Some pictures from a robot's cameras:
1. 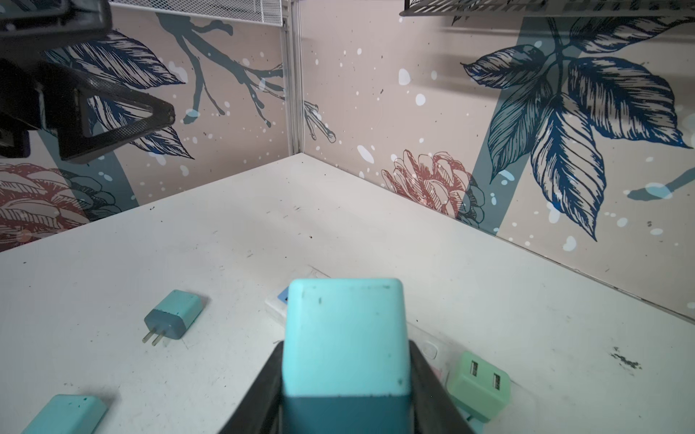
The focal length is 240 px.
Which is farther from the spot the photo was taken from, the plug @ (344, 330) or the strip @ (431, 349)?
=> The strip
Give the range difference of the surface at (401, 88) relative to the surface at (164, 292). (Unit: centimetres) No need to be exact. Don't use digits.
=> Twenty-two centimetres
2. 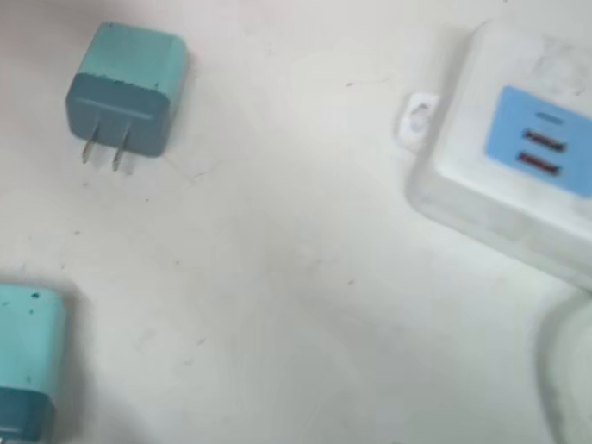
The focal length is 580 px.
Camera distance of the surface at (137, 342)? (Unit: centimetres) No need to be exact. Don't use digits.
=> Twenty-one centimetres
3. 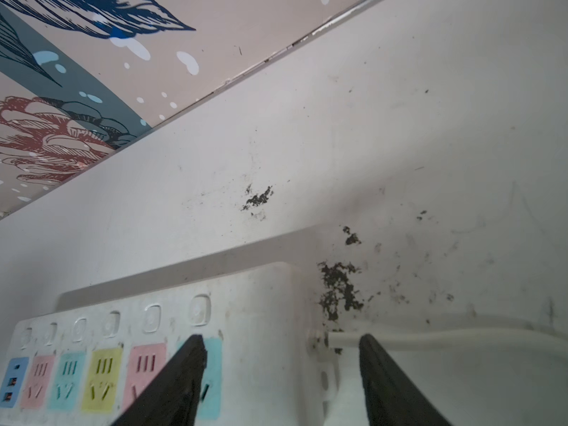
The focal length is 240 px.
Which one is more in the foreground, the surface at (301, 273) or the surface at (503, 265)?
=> The surface at (503, 265)
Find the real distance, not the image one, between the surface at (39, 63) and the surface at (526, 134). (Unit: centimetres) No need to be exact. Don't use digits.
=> Forty-five centimetres
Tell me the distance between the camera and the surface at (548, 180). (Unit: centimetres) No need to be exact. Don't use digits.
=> Twelve centimetres
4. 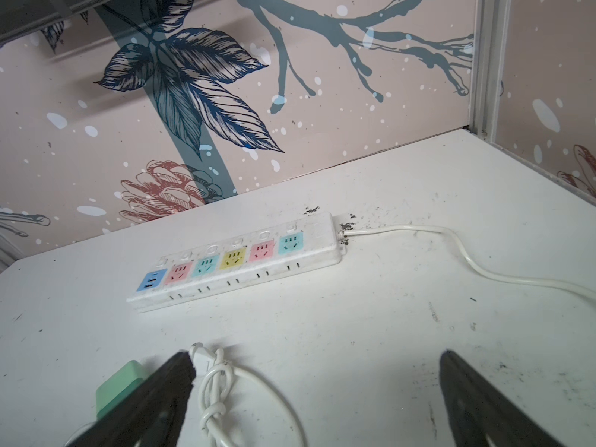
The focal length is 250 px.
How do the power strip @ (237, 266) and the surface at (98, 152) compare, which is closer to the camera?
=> The power strip @ (237, 266)
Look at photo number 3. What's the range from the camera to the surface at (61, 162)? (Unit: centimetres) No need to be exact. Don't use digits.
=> Forty centimetres
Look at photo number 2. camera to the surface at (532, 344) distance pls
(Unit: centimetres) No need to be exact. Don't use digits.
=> Twenty-four centimetres
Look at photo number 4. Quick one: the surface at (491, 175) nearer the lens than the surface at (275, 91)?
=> Yes
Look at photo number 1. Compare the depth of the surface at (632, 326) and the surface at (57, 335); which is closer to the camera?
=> The surface at (57, 335)
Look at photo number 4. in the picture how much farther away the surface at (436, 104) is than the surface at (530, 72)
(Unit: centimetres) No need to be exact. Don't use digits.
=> Fourteen centimetres
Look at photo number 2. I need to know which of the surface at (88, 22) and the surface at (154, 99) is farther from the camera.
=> The surface at (88, 22)
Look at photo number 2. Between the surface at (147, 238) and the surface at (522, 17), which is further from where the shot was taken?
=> The surface at (522, 17)
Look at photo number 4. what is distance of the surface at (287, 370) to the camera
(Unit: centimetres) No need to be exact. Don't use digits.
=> Twenty-four centimetres
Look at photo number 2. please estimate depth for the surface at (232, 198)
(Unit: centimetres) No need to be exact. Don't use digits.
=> Twenty-four centimetres
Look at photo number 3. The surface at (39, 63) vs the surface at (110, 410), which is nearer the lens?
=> The surface at (110, 410)
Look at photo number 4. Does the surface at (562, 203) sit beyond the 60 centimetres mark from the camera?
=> No
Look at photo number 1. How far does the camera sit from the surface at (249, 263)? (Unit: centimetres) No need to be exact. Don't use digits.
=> Forty centimetres
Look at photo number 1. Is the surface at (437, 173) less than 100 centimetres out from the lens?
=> Yes
